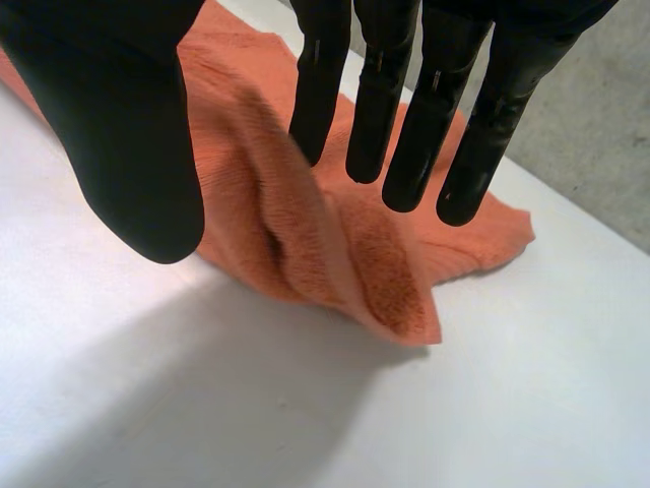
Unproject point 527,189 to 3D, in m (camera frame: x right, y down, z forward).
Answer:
(0.267, -0.066, 0.515)

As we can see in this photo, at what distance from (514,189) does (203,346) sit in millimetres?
448

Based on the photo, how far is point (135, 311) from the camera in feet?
0.501

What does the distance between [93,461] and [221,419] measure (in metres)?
0.040

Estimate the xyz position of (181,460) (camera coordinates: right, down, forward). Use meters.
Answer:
(-0.045, 0.070, 0.127)

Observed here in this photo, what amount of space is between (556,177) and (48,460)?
2.069ft

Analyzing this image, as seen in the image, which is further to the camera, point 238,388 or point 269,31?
point 269,31

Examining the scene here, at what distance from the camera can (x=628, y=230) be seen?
1.778ft

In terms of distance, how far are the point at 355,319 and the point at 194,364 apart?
81 mm

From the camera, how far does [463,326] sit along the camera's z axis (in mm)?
238

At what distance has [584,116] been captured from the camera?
0.523 metres

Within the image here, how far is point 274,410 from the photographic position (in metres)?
0.152

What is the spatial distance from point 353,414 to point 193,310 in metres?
0.079

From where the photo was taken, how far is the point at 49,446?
115mm

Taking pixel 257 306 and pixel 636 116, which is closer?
pixel 257 306

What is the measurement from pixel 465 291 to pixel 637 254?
39.7 centimetres

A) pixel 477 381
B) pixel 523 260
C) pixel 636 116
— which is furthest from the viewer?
pixel 636 116

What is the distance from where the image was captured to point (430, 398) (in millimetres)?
189

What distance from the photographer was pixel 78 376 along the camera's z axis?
0.428ft

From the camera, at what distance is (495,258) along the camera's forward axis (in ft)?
0.991

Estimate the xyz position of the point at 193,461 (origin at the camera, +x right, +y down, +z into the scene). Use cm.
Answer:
(-4.1, 7.1, 12.9)

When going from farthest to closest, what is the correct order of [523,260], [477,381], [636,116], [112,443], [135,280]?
[636,116]
[523,260]
[477,381]
[135,280]
[112,443]
